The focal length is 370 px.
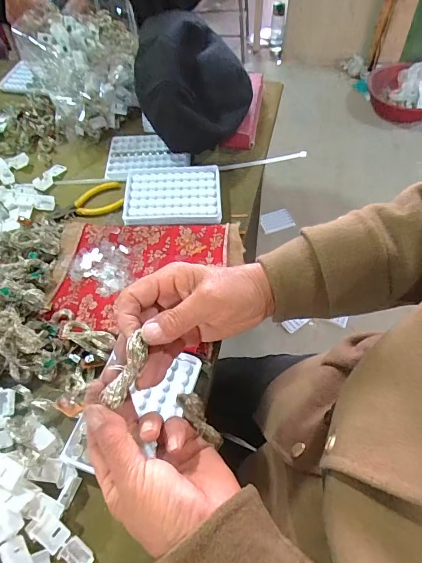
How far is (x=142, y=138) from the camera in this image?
23.05 inches

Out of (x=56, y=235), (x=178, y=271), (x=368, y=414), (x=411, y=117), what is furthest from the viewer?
(x=411, y=117)

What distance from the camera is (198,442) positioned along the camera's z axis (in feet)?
0.914

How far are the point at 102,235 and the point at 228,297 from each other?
26.0 cm

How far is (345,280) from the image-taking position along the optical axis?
30.6 centimetres

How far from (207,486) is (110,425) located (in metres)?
0.075

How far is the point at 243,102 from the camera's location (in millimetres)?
545

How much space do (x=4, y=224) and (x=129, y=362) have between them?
35.6 cm

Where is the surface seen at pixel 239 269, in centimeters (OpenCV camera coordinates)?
(2.3, -1.0, 30.4)

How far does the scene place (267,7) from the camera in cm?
204.9

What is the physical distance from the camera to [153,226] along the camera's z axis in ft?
1.563

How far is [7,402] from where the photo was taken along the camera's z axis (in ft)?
1.213

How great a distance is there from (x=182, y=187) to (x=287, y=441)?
0.342 m

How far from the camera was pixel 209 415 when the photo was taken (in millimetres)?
591

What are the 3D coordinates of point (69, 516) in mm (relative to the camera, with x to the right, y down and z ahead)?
(-125, 208, 327)

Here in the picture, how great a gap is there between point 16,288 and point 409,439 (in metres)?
0.386

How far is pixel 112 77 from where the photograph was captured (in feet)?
1.847

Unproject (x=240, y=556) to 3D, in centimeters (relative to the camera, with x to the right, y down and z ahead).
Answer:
(1.6, 15.4, 20.8)

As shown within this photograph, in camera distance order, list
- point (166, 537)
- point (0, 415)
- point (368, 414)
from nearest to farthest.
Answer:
point (166, 537), point (368, 414), point (0, 415)

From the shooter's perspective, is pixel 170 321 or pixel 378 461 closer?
pixel 378 461

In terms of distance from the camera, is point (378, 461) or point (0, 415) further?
point (0, 415)

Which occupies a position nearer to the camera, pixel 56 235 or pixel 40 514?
pixel 40 514

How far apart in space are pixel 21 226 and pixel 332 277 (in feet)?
1.371
